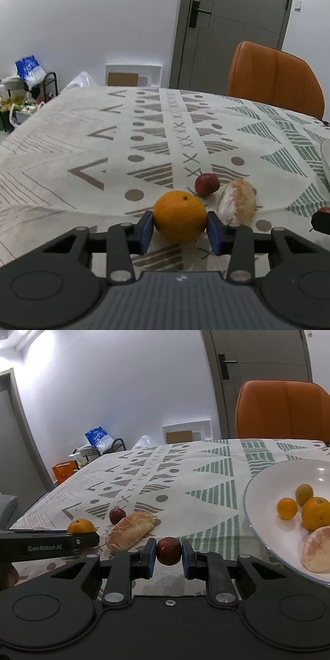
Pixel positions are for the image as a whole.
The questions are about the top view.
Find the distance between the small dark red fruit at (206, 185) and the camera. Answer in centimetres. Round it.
The depth is 20cm.
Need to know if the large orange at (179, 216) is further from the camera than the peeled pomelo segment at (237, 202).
No
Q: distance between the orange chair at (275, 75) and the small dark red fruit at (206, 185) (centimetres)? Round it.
I'd say 72cm.
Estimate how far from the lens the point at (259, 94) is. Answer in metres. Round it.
The camera is 0.67m from the point at (259, 94).
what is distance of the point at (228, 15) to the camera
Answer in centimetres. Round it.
122cm from the camera.
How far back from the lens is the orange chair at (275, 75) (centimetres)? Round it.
Roughly 67cm from the viewpoint.
